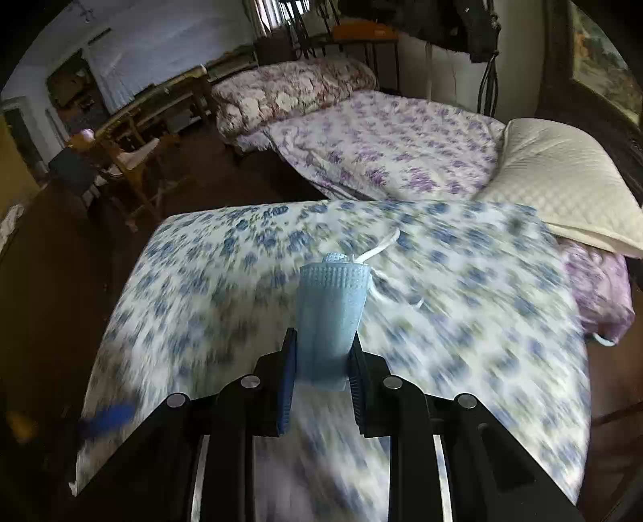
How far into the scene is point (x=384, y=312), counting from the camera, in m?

about 0.170 metres

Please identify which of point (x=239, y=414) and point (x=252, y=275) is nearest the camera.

point (x=239, y=414)

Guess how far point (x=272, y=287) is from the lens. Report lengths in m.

about 0.199 metres

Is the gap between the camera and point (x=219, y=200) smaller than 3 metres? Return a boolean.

true

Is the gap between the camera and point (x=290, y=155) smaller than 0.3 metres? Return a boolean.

false

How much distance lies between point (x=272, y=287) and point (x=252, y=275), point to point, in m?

about 0.025 metres

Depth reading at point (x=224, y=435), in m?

about 0.053 metres

